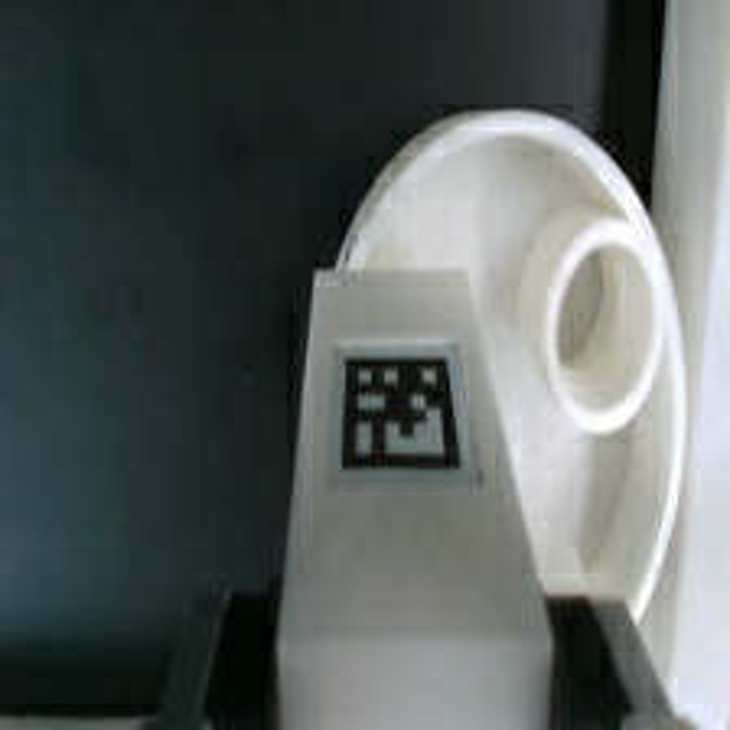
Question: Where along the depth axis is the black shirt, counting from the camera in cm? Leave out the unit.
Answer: No black shirt in this image.

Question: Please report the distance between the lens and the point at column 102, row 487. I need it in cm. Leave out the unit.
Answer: 16.7

